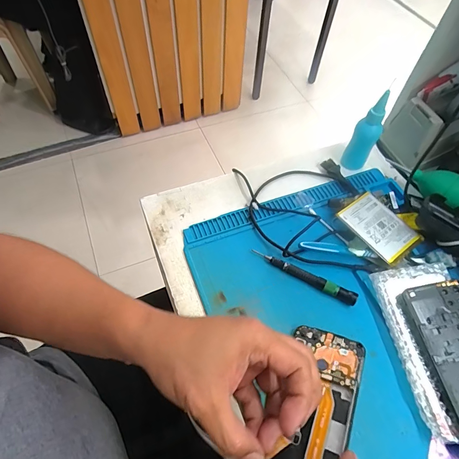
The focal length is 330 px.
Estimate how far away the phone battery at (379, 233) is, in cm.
41.7
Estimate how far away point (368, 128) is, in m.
0.45
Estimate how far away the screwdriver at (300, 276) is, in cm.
39.6
